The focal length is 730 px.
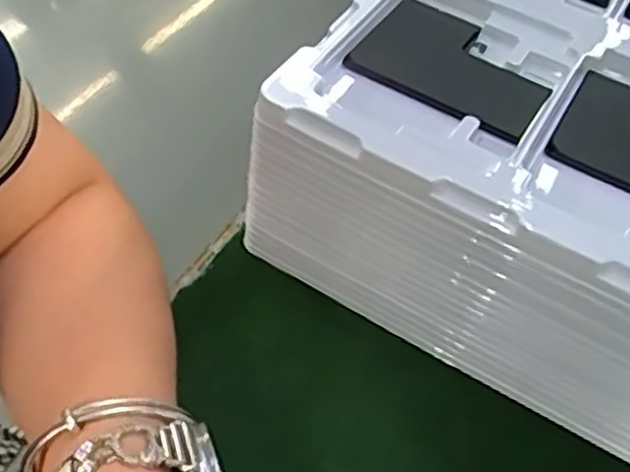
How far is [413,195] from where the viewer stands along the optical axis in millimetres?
298

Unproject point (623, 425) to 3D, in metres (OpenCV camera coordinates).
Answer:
(0.135, 0.083, 0.325)

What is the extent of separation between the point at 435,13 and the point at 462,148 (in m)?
0.102

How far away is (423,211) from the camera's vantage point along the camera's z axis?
11.85 inches

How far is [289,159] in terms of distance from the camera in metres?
0.323

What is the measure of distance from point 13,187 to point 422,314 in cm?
19.4

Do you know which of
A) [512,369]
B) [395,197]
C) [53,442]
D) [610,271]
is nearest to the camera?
[53,442]

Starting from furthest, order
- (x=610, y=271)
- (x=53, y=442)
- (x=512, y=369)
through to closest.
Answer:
1. (x=512, y=369)
2. (x=610, y=271)
3. (x=53, y=442)

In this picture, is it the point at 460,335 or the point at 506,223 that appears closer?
the point at 506,223

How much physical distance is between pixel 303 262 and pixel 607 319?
0.148 meters

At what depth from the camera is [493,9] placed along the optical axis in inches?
14.71

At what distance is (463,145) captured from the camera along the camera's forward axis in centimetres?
31.8

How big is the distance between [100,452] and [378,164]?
0.498ft

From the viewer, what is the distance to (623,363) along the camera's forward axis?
300 mm

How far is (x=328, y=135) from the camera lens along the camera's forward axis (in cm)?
30.7

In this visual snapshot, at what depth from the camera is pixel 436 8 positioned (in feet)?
1.266

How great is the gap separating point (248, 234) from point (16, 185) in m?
0.117

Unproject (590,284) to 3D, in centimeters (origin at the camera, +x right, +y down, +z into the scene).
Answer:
(10.5, 1.9, 28.2)

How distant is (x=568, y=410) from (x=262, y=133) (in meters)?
0.188

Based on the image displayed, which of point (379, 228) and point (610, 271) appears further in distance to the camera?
point (379, 228)

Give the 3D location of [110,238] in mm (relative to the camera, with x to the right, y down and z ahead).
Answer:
(-90, 1, 320)

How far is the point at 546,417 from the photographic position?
13.76 inches
